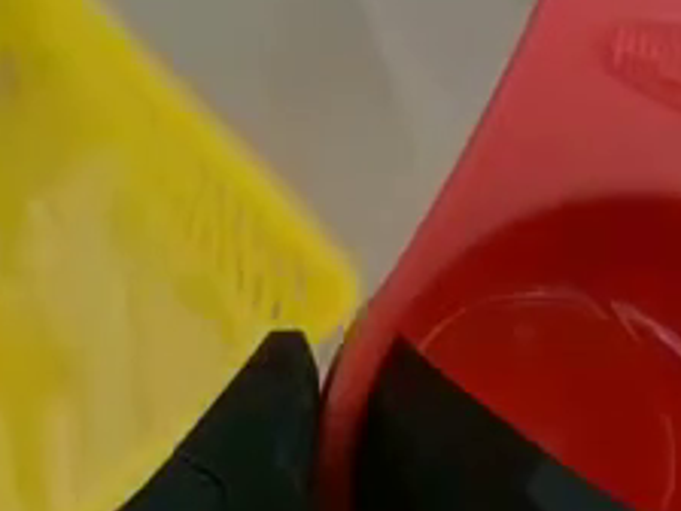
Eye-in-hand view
**Question:** Where along the depth axis is the point at (13, 132), counting from the camera? A rough figure will do. Use a full sentence.
**Answer:** The point at (13, 132) has a depth from the camera of 29 cm.

**Question:** Estimate depth: the point at (123, 168). A rough figure will do. Use a full sentence.
**Answer:** The distance from the camera to the point at (123, 168) comes out to 28 cm.

**Question:** quick check: the point at (117, 1) or the point at (56, 296) closer to cam? Use a full sentence.
**Answer:** Checking the point at (117, 1) against the point at (56, 296), the one with less depth is the point at (56, 296).

**Question:** Range to the point at (123, 120)? A rough figure will do. Use a full sentence.
**Answer:** Relative to the camera, the point at (123, 120) sits at a depth of 26 cm.

